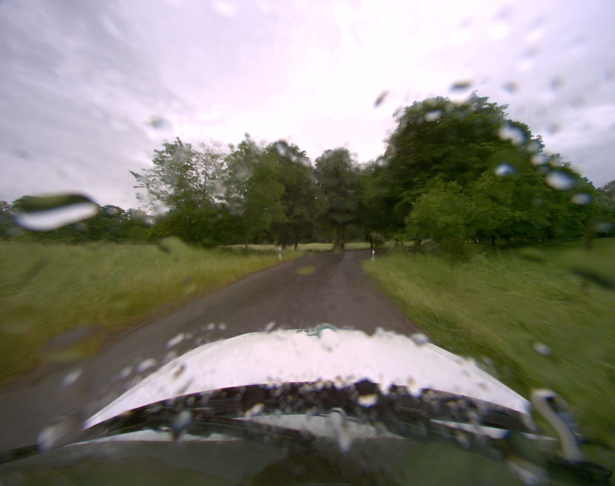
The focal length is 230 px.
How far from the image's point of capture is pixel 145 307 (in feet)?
16.7

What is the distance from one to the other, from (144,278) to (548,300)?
851cm

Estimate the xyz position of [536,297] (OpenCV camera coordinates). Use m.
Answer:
(3.46, 0.85, 3.54)

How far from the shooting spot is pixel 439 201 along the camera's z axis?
1019 cm

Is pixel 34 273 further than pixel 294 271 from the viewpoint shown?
No

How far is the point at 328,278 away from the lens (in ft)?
32.2

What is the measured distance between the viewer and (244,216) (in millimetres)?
17426

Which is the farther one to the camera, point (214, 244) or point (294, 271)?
point (214, 244)

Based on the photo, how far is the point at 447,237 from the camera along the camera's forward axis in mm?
10514

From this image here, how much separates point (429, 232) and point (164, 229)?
622 inches

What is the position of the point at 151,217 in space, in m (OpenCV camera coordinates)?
(-10.69, -1.63, 15.36)

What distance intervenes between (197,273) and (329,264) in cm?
950

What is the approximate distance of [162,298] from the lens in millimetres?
5700

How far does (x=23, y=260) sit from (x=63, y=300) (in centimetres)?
235

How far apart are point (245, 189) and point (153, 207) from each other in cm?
595

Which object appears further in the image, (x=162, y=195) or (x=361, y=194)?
(x=361, y=194)

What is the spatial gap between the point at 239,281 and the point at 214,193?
10.4m

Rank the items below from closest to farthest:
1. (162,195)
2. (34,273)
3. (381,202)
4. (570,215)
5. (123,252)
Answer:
(34,273) < (123,252) < (162,195) < (381,202) < (570,215)

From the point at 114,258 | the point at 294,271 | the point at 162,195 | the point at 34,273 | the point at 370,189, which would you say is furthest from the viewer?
the point at 370,189

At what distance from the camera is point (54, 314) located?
3443 mm

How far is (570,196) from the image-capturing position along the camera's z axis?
32.6 metres

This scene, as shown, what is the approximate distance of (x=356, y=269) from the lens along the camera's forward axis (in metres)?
13.3

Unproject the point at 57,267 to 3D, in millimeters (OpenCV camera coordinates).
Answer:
(-5696, 571, 5147)
